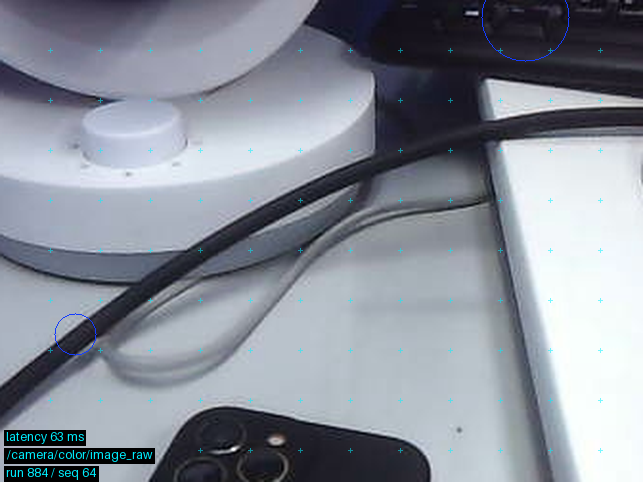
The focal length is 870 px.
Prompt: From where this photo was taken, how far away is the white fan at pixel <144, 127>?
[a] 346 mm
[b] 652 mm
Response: [a]

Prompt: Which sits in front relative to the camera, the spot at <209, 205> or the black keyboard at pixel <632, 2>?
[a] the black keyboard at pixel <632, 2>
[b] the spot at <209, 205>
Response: [b]

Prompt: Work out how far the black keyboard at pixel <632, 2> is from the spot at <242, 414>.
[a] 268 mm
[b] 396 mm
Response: [a]

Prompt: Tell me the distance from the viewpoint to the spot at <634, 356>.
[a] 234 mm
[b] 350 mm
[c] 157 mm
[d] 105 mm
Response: [a]

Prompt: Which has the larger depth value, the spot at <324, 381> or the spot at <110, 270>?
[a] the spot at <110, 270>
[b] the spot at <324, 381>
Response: [a]

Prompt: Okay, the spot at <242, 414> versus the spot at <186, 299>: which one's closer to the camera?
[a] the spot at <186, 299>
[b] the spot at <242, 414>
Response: [b]

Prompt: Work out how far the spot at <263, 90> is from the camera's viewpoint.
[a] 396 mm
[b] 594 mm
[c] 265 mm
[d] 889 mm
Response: [a]

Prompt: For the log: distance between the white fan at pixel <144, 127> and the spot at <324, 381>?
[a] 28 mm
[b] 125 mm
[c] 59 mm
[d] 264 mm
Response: [b]

